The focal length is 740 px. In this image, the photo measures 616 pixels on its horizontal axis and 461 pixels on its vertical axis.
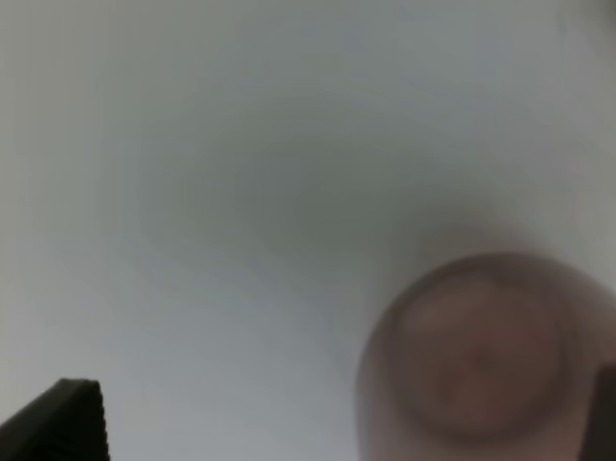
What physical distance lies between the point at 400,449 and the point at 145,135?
0.096m

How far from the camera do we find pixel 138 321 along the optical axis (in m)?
0.176

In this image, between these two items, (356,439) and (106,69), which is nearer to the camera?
(106,69)

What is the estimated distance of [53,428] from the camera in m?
0.103

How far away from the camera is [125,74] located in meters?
0.162

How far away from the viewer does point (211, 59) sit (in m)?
0.161

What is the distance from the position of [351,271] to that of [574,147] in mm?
57

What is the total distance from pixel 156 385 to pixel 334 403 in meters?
0.043

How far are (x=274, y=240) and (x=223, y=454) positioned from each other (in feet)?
0.180

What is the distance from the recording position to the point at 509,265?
6.78 inches

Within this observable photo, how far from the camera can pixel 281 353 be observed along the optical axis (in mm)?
177

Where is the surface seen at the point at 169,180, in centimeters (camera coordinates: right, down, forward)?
(-3.1, -1.1, 16.8)

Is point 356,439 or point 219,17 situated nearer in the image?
point 219,17

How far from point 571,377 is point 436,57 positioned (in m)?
0.082

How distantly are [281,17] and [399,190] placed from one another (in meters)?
0.046

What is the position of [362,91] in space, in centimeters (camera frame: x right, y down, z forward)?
(1.2, -3.1, 16.3)

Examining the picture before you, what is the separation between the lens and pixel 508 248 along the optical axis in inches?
6.74

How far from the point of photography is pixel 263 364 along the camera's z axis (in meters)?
0.178

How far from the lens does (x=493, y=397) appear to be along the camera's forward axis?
179 millimetres

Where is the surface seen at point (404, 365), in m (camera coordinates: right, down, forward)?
(0.023, 0.032, 0.178)
